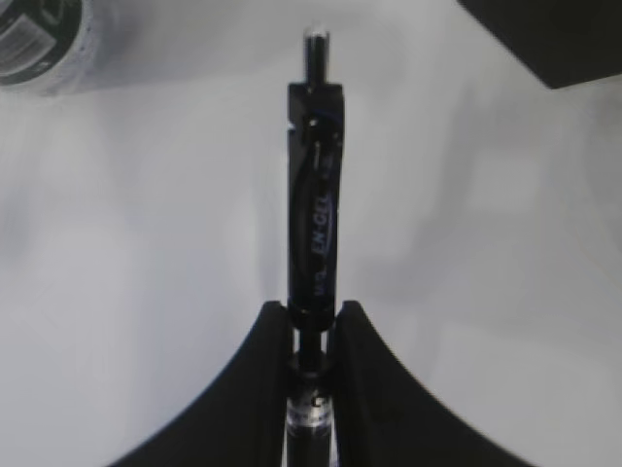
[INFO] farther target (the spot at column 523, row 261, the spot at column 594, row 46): The spot at column 523, row 261.
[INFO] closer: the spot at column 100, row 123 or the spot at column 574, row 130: The spot at column 100, row 123.
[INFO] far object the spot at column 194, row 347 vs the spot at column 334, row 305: The spot at column 194, row 347.
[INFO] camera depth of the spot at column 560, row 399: 0.265 m.
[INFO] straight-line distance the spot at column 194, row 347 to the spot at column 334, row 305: 0.138 m.
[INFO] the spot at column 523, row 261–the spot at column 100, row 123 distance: 0.217 m.
